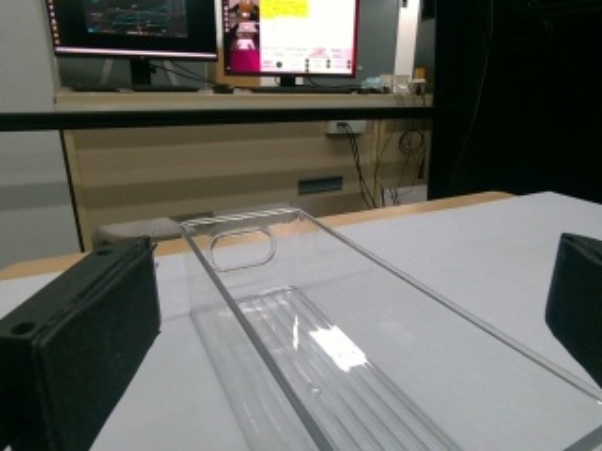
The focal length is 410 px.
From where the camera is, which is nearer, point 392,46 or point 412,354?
point 412,354

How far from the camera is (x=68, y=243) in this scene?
1.33m

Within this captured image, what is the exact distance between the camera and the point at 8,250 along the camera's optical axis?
125.7cm

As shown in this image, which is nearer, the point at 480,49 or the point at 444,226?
the point at 444,226

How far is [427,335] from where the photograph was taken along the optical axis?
21.8cm

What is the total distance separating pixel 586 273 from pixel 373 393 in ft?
0.61

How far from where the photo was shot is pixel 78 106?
4.047 ft

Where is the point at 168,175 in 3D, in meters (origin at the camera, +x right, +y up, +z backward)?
(-0.465, 0.175, -1.440)

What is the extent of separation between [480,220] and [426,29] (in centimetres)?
479.3

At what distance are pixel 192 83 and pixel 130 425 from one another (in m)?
1.97

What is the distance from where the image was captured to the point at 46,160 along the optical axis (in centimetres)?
122.9

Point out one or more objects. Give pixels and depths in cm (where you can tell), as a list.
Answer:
- clear case [360, 357]
- desk [237, 141]: 150.6 cm

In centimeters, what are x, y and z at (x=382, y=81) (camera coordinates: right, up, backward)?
(40.3, 70.9, -200.0)

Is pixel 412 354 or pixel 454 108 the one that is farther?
pixel 454 108

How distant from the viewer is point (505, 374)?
0.575ft

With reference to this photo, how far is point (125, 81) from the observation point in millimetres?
1908

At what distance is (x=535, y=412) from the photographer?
16.6 centimetres

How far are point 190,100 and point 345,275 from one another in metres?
1.26
